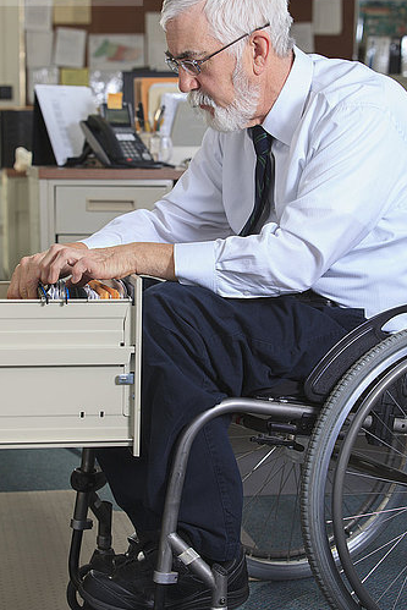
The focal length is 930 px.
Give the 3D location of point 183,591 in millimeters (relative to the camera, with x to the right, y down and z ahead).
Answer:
(-28, 406, 1336)

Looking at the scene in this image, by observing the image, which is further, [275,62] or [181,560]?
[275,62]

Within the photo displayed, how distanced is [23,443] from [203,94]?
649 mm

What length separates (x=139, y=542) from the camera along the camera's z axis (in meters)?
1.40

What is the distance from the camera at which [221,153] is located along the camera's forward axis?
1.74m

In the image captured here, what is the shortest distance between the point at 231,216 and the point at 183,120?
1981 mm

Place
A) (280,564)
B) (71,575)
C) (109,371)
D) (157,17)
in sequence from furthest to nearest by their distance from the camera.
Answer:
(157,17) > (280,564) > (71,575) > (109,371)

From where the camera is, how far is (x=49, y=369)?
3.93ft

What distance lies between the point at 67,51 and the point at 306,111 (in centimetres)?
652

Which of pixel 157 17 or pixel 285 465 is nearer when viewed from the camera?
pixel 285 465

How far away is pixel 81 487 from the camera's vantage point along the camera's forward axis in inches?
58.1

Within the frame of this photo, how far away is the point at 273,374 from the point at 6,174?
140 inches

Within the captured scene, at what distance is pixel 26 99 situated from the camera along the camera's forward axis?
25.1ft

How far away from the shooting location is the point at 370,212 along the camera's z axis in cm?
135

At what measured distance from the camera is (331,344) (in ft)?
4.50

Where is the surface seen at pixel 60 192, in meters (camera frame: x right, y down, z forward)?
(-0.47, -0.37, 3.03)

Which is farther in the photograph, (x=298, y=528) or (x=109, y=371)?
(x=298, y=528)

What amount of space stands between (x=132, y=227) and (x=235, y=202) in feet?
0.63

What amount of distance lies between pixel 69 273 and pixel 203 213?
458 mm

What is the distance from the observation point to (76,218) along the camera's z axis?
120 inches

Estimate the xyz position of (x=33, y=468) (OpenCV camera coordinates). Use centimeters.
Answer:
(-45, 44, 251)

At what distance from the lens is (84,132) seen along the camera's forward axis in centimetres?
316

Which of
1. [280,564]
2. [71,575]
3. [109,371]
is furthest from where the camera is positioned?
[280,564]
